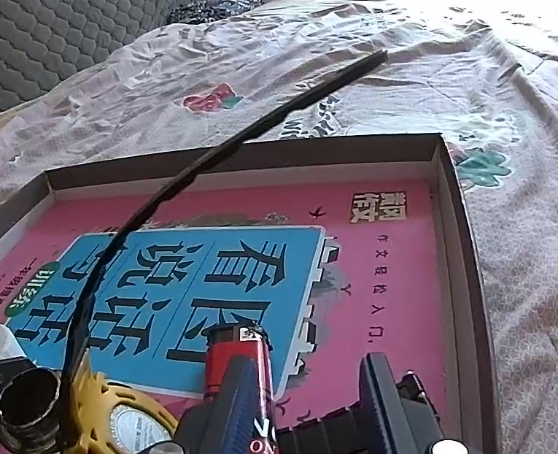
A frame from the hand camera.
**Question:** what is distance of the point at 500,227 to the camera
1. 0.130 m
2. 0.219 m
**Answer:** 2

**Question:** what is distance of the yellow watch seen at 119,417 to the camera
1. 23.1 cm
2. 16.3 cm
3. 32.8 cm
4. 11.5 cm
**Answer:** 4

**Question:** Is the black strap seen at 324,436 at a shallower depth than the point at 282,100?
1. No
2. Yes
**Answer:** 2

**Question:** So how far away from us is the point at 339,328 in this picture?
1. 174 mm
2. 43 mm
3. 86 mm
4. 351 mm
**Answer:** 1

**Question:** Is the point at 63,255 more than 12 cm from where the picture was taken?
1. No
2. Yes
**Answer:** 2

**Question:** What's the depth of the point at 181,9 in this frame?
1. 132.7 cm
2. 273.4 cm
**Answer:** 1

